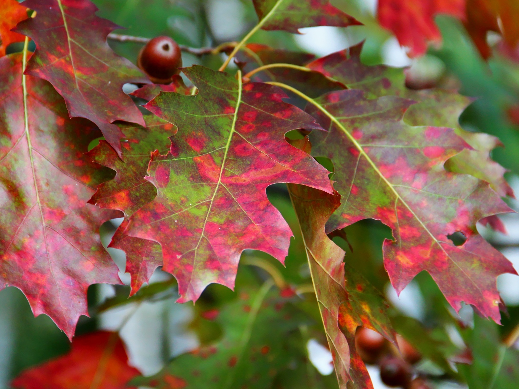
[request] Give me the width of the thin twig at (183,47), please. Give it in centimeters.
[reply] For the thin twig at (183,47), the width is 0.3 centimeters.
[request] At what distance from the camera does the brown acorn at (160,59) appear? Give it in centimeters.
[reply] Relative to the camera, the brown acorn at (160,59) sits at a depth of 28.9 centimeters.
[request] How far is the thin twig at (183,47) from me, looking through this camera? Give it in centimeters.
[reply] The thin twig at (183,47) is at a depth of 31.1 centimeters.
